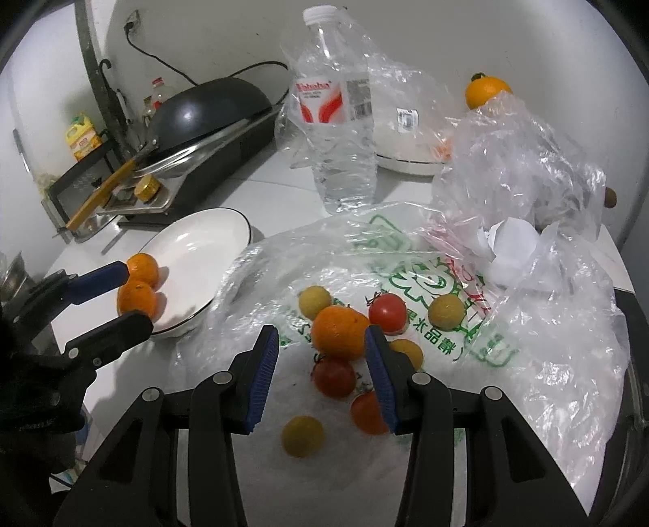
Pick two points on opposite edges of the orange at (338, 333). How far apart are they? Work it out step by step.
Real size ≈ 3.1 cm
Edges: (333, 356), (345, 307)
Apparent size = √((345 − 333)² + (356 − 307)²) = 50 px
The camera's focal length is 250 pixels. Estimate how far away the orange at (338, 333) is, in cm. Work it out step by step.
Depth = focal length × real size ÷ apparent size = 250 × 3.1 ÷ 50 = 15.5 cm
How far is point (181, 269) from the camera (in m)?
0.256
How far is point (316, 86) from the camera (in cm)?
17.5
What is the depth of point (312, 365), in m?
0.167
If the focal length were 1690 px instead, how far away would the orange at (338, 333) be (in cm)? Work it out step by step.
Depth = focal length × real size ÷ apparent size = 1690 × 3.1 ÷ 50 = 104.8 cm
